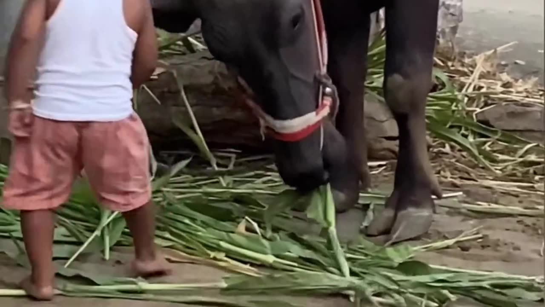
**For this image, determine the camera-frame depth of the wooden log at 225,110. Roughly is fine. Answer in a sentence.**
I'd say 13 feet.

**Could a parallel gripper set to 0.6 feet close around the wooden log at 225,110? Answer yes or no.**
no

